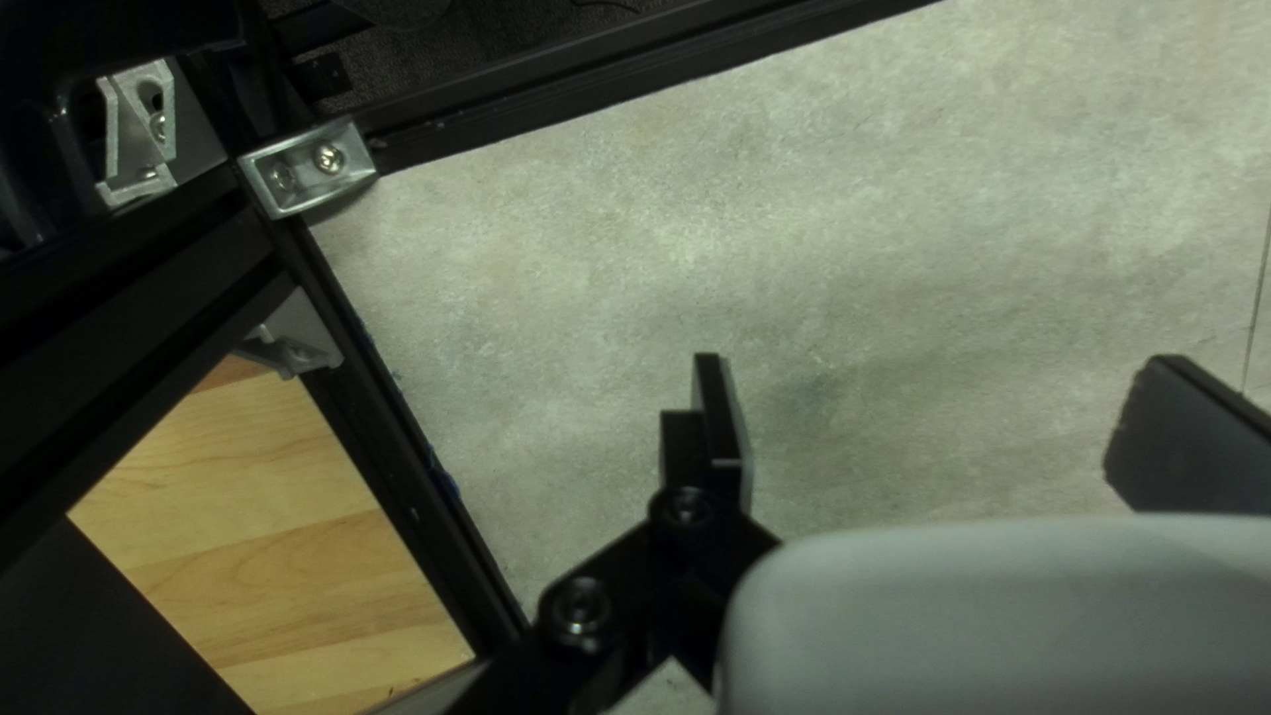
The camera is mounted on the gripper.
Measured along its longest side, the metal bracket is about 3cm.
From where the picture was taken, the metal bracket is about 21cm away.
